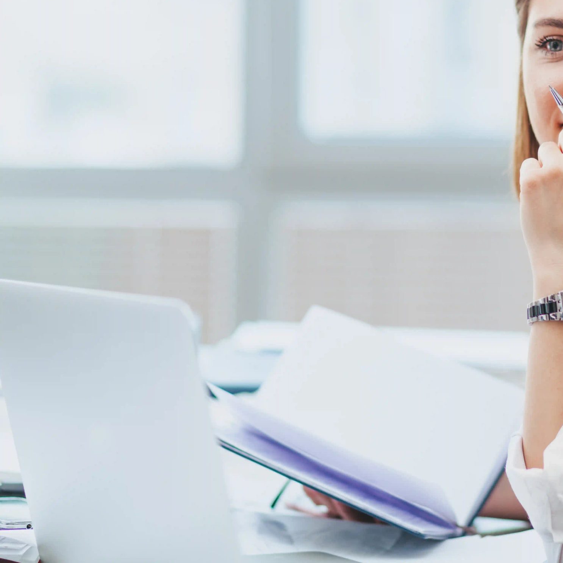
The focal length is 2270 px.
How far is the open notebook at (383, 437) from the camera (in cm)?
167.5
